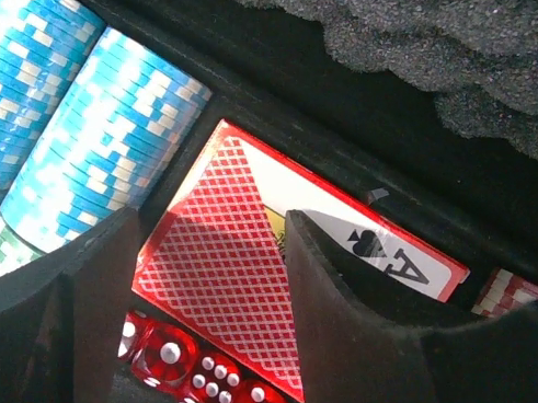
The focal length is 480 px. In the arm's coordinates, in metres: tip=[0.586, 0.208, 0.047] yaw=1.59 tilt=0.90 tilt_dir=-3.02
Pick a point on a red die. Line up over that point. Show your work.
Red die: at (138, 315)
Spot straight below the gripper: (211, 218)
Gap right in the image ≈ -0.027 m
Gap up in the image ≈ -0.034 m
Image right, in the arm's axes = (cos(yaw), sin(yaw)) = (cos(1.59), sin(1.59)) = (-0.019, 1.000)
Image up, in the arm's axes = (-sin(yaw), cos(yaw)) = (-1.000, -0.019)
Move = gap right * image right + gap up * image up = -0.027 * (-0.019, 1.000) + (-0.034) * (-1.000, -0.019) = (0.035, -0.026) m
Goal = tip + move = (0.586, 0.208) + (0.035, -0.026) = (0.621, 0.182) m
Length of the move = sqrt(0.035^2 + (-0.026)^2) = 0.044 m
Lined up before moving (within 0.02 m)? 0.044 >= 0.02, so no
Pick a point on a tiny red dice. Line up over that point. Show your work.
Tiny red dice: at (168, 355)
Spot straight below the gripper: (211, 218)
Gap right in the image ≈ -0.015 m
Gap up in the image ≈ -0.046 m
Image right, in the arm's axes = (cos(yaw), sin(yaw)) = (cos(1.59), sin(1.59)) = (-0.019, 1.000)
Image up, in the arm's axes = (-sin(yaw), cos(yaw)) = (-1.000, -0.019)
Move = gap right * image right + gap up * image up = -0.015 * (-0.019, 1.000) + (-0.046) * (-1.000, -0.019) = (0.046, -0.014) m
Goal = tip + move = (0.586, 0.208) + (0.046, -0.014) = (0.632, 0.194) m
Length of the move = sqrt(0.046^2 + (-0.014)^2) = 0.048 m
Lined up before moving (within 0.02 m)? 0.048 >= 0.02, so no
